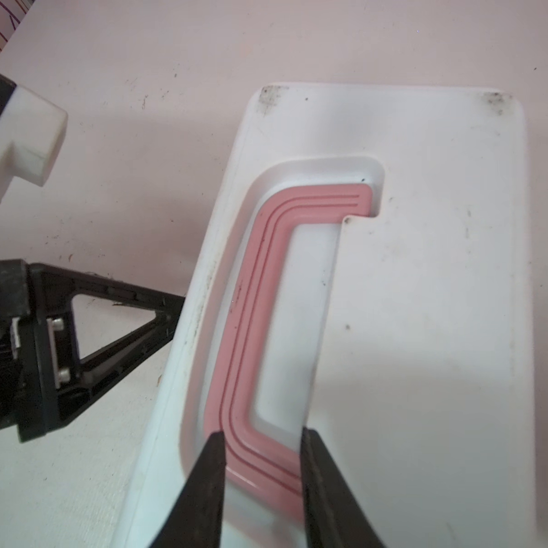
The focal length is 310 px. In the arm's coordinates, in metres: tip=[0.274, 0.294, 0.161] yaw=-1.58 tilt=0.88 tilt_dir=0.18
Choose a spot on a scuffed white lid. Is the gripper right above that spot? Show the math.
Scuffed white lid: pixel (429, 309)
Where the gripper would land: (272, 437)
Offset right in the image ≈ 0.066 m
Offset up in the image ≈ 0.044 m
Image right, in the arm's axes = (cos(yaw), sin(yaw)) = (cos(-1.58), sin(-1.58)) = (-0.009, -1.000)
Image up, in the arm's axes = (-sin(yaw), cos(yaw)) = (1.000, -0.009)
Move = offset right * image right + offset up * image up = 0.066 * (-0.009, -1.000) + 0.044 * (1.000, -0.009) = (0.043, -0.066) m
New position = tip + move = (0.274, 0.294) + (0.043, -0.066) = (0.317, 0.228) m
Length of the move = sqrt(0.043^2 + (-0.066)^2) = 0.079 m
Lined up (within 0.02 m)? 0.079 >= 0.02, so no
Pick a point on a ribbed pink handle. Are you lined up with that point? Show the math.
Ribbed pink handle: pixel (263, 266)
Where the gripper would land: (272, 437)
Offset right in the image ≈ -0.002 m
Offset up in the image ≈ 0.070 m
Image right, in the arm's axes = (cos(yaw), sin(yaw)) = (cos(-1.58), sin(-1.58)) = (-0.009, -1.000)
Image up, in the arm's axes = (-sin(yaw), cos(yaw)) = (1.000, -0.009)
Move = offset right * image right + offset up * image up = -0.002 * (-0.009, -1.000) + 0.070 * (1.000, -0.009) = (0.070, 0.001) m
New position = tip + move = (0.274, 0.294) + (0.070, 0.001) = (0.344, 0.295) m
Length of the move = sqrt(0.070^2 + 0.001^2) = 0.070 m
Lined up (within 0.02 m)? 0.070 >= 0.02, so no
